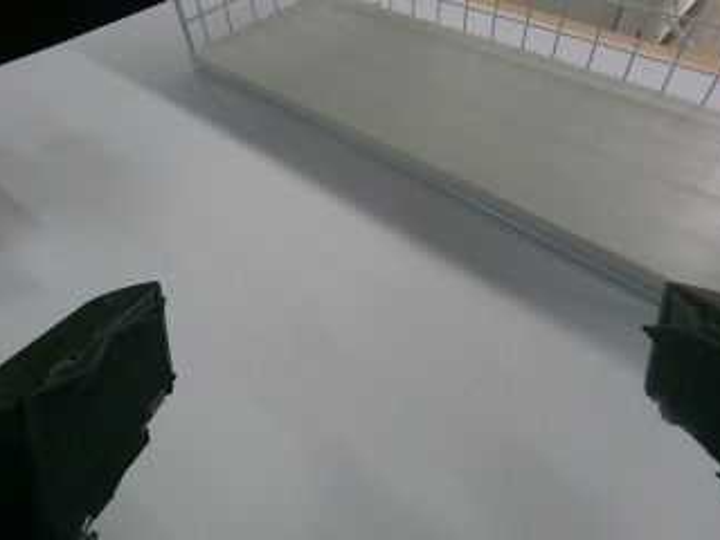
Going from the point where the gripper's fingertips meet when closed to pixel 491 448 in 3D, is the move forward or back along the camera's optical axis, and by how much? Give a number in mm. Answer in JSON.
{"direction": "forward", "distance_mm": 77}

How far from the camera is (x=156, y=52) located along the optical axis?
417 mm

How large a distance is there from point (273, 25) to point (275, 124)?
4.93 inches

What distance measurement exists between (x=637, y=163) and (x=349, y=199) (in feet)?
0.53

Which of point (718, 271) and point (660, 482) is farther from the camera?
point (718, 271)

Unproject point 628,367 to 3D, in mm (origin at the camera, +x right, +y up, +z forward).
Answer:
(115, -42, 207)

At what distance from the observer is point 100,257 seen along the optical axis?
0.876 feet

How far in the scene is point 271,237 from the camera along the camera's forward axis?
0.883 ft

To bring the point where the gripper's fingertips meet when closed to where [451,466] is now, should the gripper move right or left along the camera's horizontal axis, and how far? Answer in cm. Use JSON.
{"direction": "right", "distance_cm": 2.5}

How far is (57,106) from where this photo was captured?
0.37 m

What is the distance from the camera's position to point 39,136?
345 millimetres

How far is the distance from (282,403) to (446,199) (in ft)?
0.48

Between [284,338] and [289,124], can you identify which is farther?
[289,124]

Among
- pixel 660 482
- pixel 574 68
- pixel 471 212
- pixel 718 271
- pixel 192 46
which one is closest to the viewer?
pixel 660 482

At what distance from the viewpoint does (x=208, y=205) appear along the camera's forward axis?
289 millimetres

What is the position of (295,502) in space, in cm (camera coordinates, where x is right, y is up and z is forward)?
(-2.4, -8.7, 18.2)

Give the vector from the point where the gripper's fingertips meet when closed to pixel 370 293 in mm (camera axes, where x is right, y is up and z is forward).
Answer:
(-5, -5, 128)

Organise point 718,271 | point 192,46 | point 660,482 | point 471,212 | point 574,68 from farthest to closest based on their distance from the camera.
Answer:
point 192,46 > point 574,68 > point 471,212 > point 718,271 > point 660,482

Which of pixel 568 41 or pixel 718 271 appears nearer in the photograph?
pixel 718 271

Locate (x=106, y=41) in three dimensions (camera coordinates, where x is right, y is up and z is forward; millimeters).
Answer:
(-227, 205, 438)

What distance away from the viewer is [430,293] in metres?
0.24

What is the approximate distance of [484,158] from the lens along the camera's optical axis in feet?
0.91

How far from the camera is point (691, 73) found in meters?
0.34

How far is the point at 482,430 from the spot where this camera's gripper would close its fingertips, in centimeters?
10.8

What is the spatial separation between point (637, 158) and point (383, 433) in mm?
208

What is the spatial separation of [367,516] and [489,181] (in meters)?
0.18

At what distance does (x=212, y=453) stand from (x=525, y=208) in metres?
0.19
